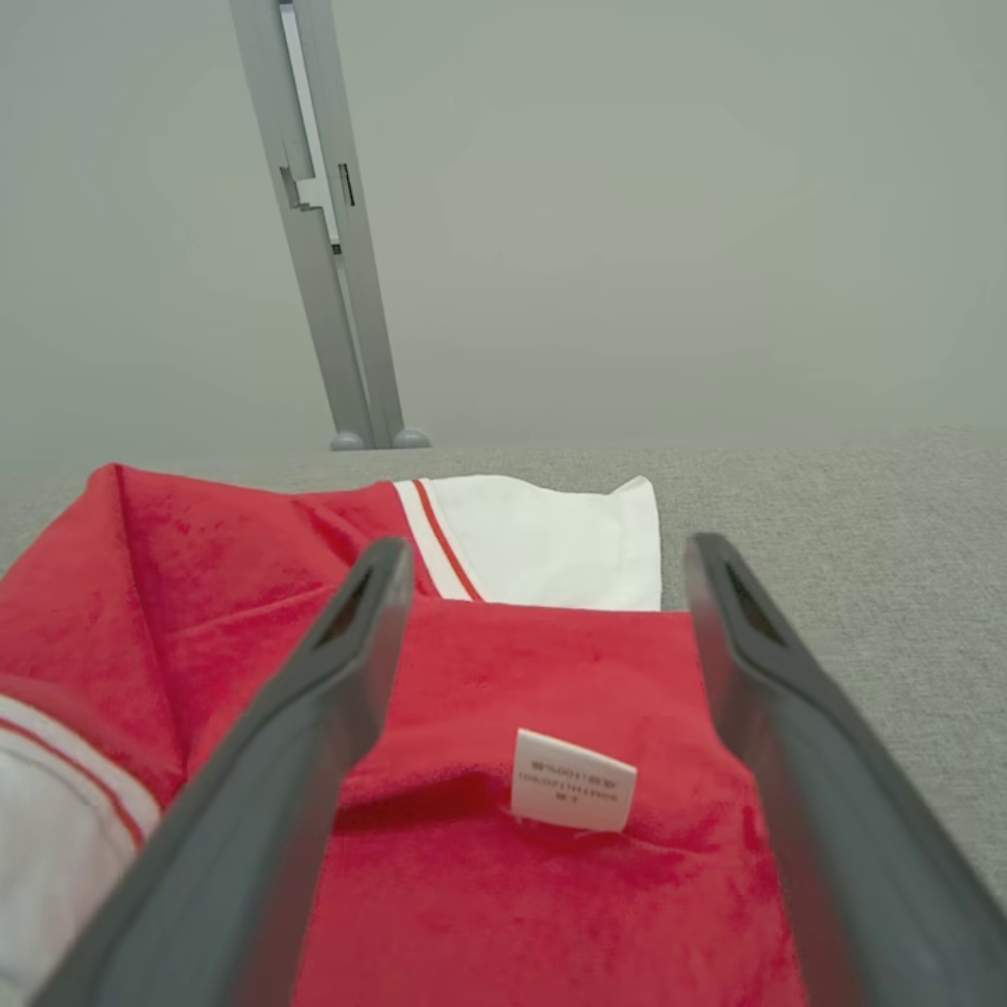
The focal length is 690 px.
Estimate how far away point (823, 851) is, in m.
0.063
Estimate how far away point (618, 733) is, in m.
0.190
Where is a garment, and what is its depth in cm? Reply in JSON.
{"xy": [523, 670], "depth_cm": 21.4}
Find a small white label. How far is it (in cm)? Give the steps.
Pixel: (574, 781)
Endpoints: (513, 771), (631, 797)
Size in the image = sqrt((631 - 513)^2 + (797 - 771)^2) = 121 px
Physical size: about 2.6 cm
Depth = focal length * physical size / size in the image = 690 * 2.6 / 121 = 14.8 cm
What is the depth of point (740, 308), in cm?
68.0
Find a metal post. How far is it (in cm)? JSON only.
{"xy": [327, 225], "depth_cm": 65.4}
